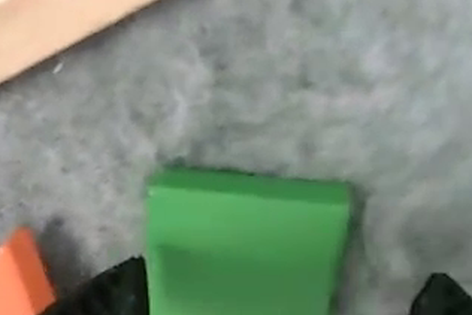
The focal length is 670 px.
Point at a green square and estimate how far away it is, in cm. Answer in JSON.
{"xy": [245, 250], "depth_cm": 12.1}
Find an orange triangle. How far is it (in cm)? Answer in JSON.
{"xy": [17, 294], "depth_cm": 13.2}
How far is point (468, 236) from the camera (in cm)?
12.5
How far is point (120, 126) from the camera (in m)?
0.122
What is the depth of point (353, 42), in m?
0.109
